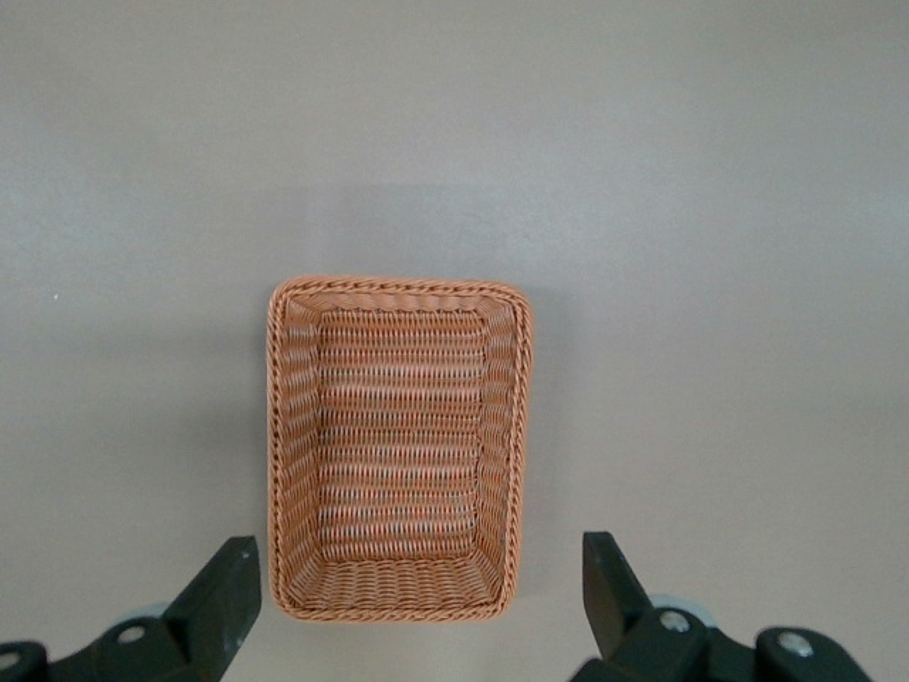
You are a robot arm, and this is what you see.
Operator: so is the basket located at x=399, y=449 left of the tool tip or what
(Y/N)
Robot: Y
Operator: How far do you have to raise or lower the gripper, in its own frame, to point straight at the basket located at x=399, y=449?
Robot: Move the gripper 101 mm down.
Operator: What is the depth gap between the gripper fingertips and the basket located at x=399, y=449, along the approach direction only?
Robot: The basket located at x=399, y=449: 409 mm.
